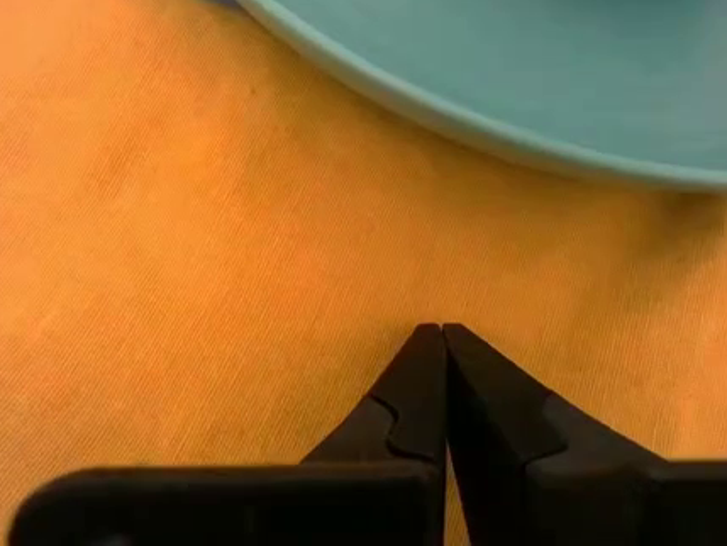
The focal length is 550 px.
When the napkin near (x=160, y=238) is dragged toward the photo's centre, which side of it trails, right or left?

Left

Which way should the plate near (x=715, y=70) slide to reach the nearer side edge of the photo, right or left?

Right

